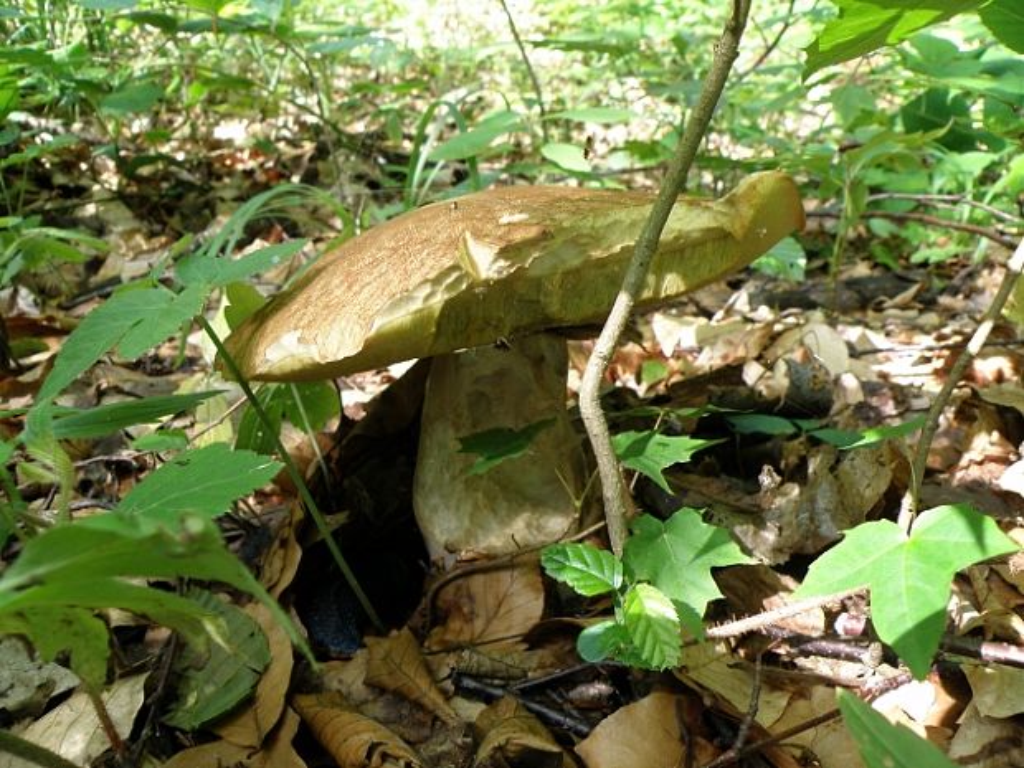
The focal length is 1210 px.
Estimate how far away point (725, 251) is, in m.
0.422
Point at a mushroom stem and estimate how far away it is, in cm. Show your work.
Location: (516, 479)
Edges: (479, 555), (516, 339)
Span in the image = √((516 - 479)² + (555 - 339)²) = 219 px
Actual span ≈ 9.0 cm
Distance from the camera = focal length · actual span / span in the image = 1210 · 9.0 / 219 = 49.7 cm
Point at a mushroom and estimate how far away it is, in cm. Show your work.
Location: (499, 326)
Edges: (246, 375), (796, 192)
Span in the image = √((796 - 246)² + (375 - 192)²) = 580 px
Actual span ≈ 20.1 cm
Distance from the camera = focal length · actual span / span in the image = 1210 · 20.1 / 580 = 41.9 cm
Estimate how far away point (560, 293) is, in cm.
40.4
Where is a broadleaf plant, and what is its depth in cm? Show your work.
Location: (909, 573)
Edges: (798, 597), (1000, 530)
Span in the image = √((1000 - 798)² + (597 - 530)²) = 213 px
Actual span ≈ 6.0 cm
Distance from the camera = focal length · actual span / span in the image = 1210 · 6.0 / 213 = 34.1 cm
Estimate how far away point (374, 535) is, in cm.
54.4
